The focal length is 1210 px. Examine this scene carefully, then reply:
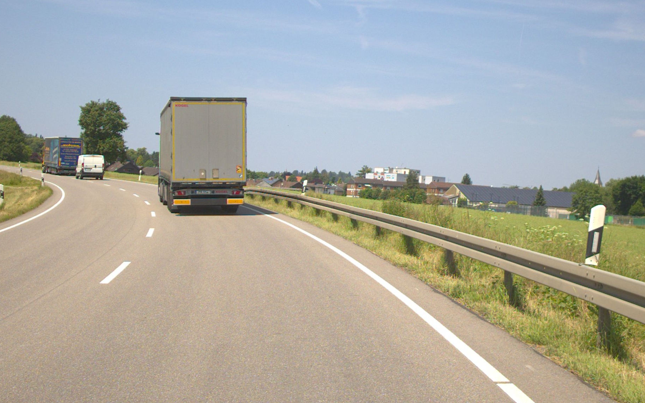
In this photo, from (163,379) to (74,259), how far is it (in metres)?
12.7

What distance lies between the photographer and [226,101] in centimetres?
3972

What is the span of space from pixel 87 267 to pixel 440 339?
9646 millimetres

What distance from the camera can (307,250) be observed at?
2339 centimetres

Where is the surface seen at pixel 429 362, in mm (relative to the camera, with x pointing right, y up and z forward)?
(872, -1300, 9808)

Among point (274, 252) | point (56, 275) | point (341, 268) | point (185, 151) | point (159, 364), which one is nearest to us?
point (159, 364)

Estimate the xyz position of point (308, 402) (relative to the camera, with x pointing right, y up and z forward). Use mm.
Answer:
(-90, -1348, 8142)

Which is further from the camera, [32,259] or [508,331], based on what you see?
[32,259]

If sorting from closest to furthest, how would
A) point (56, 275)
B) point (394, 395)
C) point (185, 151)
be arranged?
point (394, 395) < point (56, 275) < point (185, 151)

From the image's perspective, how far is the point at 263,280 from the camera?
56.7 ft

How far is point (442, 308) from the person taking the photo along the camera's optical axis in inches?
538

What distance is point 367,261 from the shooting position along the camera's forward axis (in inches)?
821

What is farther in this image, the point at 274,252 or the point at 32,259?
the point at 274,252

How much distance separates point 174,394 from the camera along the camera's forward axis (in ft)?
27.3

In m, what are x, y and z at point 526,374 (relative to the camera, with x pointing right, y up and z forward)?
(1.55, -1.31, 9.18)

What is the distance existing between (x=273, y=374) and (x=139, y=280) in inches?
330

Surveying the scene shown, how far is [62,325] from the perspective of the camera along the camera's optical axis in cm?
1217

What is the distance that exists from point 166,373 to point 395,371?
1.78 metres

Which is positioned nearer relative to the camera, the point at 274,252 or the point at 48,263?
the point at 48,263

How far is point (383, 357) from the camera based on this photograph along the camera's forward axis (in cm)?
1013

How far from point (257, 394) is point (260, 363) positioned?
1366 mm

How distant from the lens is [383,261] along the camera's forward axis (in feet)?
68.3

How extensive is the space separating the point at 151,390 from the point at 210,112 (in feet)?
103
